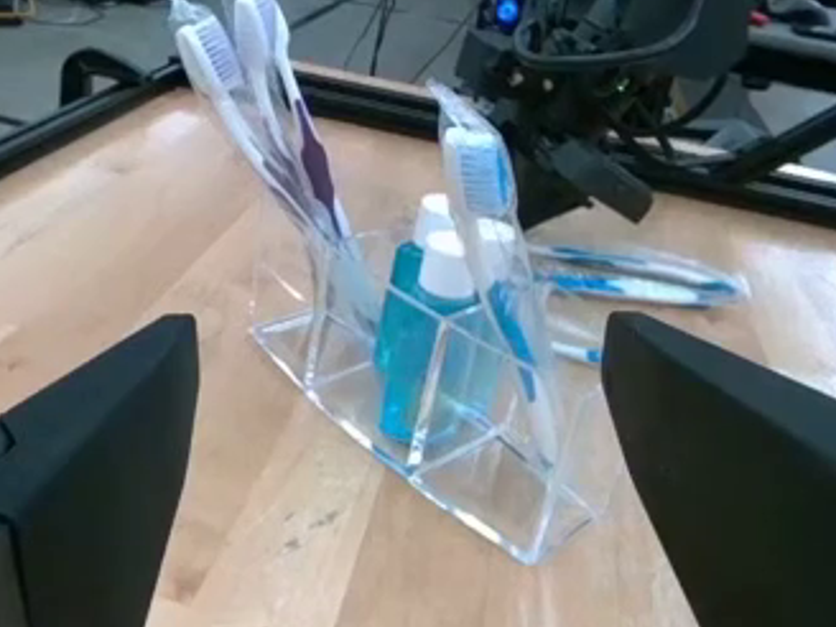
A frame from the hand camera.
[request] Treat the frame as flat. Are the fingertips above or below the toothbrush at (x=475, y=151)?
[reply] In the frame, the fingertips are below the toothbrush at (x=475, y=151).
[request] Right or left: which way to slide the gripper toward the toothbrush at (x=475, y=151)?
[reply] To center on the toothbrush at (x=475, y=151), the arm must translate right.
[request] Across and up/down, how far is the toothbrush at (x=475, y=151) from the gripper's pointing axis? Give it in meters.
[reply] To center the toothbrush at (x=475, y=151) on the tool axis, the gripper moves 0.044 m right and 0.030 m down.
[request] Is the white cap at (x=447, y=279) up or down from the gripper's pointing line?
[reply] For pointing at the white cap at (x=447, y=279), the required vertical shift in the end effector's frame is down.
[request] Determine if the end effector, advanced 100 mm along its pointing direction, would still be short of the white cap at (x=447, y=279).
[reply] Yep.
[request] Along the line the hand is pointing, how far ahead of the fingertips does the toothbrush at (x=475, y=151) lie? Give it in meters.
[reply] Ignoring sideways offset, the toothbrush at (x=475, y=151) is ahead of the fingertips along the tool axis by 0.185 m.
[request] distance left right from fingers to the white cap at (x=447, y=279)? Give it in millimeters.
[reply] The lateral shift required before the jaws line up with the white cap at (x=447, y=279) is 41 mm right.
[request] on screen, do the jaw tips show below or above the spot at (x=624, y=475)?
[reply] The jaw tips appear above the spot at (x=624, y=475) in the picture.
